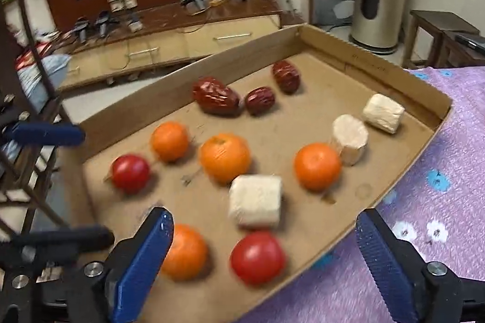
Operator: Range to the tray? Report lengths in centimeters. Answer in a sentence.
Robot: The depth of the tray is 30.7cm.
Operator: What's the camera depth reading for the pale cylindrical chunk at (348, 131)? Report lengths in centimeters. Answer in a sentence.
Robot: Relative to the camera, the pale cylindrical chunk at (348, 131) sits at a depth of 21.2cm.
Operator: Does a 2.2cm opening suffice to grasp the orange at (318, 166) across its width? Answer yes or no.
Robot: no
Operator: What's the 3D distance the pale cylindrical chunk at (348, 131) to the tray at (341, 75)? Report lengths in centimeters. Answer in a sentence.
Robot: The direct distance between the pale cylindrical chunk at (348, 131) and the tray at (341, 75) works out to 11.7cm.
